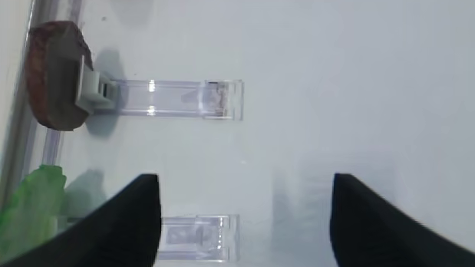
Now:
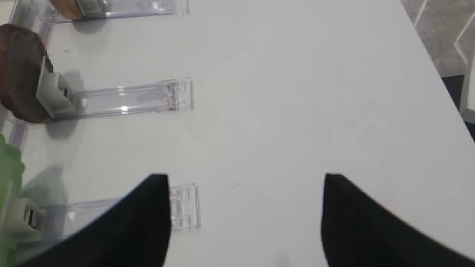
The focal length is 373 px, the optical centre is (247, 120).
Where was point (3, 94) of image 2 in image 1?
[41, 118]
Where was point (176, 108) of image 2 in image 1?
[224, 116]
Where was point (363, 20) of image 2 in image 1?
[457, 22]
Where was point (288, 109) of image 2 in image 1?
[347, 137]
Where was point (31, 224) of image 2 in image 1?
hidden
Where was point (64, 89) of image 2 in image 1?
[103, 85]
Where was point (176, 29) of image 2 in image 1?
[230, 4]
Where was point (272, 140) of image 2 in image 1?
[323, 173]
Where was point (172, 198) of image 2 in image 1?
[213, 225]
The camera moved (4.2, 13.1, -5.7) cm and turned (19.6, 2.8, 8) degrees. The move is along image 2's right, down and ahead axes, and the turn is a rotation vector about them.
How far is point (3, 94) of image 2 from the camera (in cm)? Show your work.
Same point in image 1: (41, 118)
Lens distortion: small
With the camera's turn undone = (41, 118) rotated by (-19.6, -2.8, -8) degrees = (11, 287)
Parallax in y = 287 - 94 = 193 px
Pixels from centre = 287 - 120 = 167 px
Depth = (focal length * move down - pixels from centre * move ahead) / parallax = (373 * 13.1 - 167 * (-5.7)) / 193 = (4886.3 - (-951.9)) / 193 = 5838.2 / 193 = 30.2 cm
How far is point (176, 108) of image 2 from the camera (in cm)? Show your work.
Same point in image 1: (224, 116)
Lens distortion: small
With the camera's turn undone = (224, 116) rotated by (-19.6, -2.8, -8) degrees = (213, 253)
Parallax in y = 253 - 108 = 145 px
Pixels from centre = 253 - 120 = 133 px
Depth = (focal length * move down - pixels from centre * move ahead) / parallax = (373 * 13.1 - 133 * (-5.7)) / 145 = (4886.3 - (-758.1)) / 145 = 5644.4 / 145 = 38.9 cm
